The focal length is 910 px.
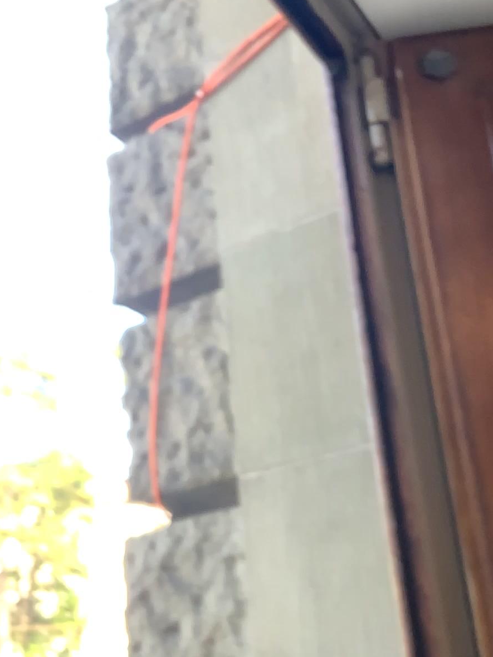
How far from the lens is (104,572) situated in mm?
2084

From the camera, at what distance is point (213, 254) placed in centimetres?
209

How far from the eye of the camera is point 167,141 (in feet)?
7.45

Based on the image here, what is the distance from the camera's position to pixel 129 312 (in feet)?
7.27

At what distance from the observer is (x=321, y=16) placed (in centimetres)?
166

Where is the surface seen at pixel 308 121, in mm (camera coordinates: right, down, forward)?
(134, -443, 1940)

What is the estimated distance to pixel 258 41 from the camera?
6.92 ft

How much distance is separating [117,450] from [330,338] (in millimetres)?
642

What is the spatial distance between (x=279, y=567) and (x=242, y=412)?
1.05ft

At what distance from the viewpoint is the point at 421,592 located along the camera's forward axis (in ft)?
4.46

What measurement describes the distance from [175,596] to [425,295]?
0.86 meters

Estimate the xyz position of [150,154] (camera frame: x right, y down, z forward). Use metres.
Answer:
(-0.24, -0.44, 2.30)

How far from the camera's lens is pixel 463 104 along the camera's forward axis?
5.20ft

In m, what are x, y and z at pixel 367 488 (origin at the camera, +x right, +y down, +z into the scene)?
(0.22, 0.29, 1.63)

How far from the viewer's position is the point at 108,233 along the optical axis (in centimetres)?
233

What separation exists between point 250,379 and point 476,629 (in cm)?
73

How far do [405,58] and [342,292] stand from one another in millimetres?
445
